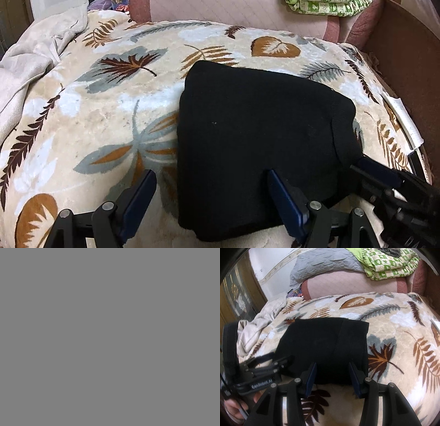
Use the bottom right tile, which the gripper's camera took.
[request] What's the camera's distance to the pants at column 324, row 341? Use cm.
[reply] About 16.4 cm
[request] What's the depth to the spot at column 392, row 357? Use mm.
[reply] About 143 mm
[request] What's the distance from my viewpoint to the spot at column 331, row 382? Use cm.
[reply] About 14.3 cm
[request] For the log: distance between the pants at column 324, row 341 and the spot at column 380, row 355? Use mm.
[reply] About 122 mm
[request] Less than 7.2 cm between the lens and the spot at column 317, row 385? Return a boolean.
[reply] False
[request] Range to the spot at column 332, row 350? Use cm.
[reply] About 15.0 cm
